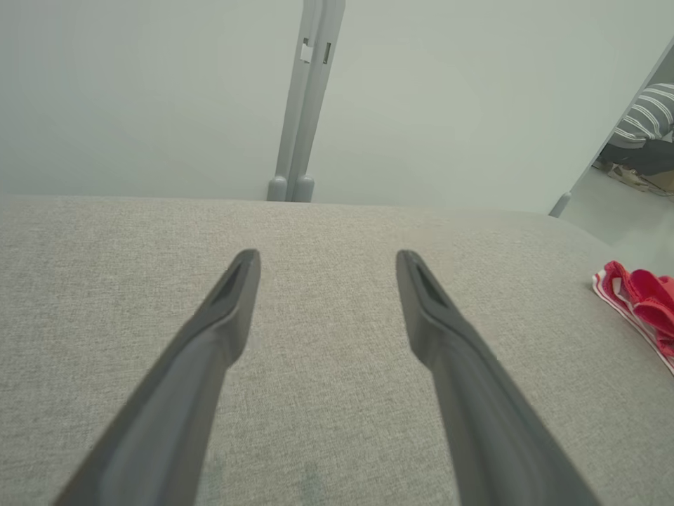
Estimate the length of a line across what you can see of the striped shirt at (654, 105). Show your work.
Physical span ~ 32.5 cm
Edge pixels: (654, 139), (655, 85)
Apparent span = sqrt((655 - 654)**2 + (139 - 85)**2) = 54 px
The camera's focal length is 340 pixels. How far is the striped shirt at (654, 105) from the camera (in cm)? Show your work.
Distance from the camera = focal length * physical span / apparent span = 340 * 32.5 / 54 = 204.6 cm
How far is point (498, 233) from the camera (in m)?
0.432
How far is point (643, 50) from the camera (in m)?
0.792
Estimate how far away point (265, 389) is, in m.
0.193
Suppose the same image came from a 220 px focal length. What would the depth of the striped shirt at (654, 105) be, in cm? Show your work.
Distance from the camera = focal length * physical span / apparent span = 220 * 32.5 / 54 = 132.4 cm
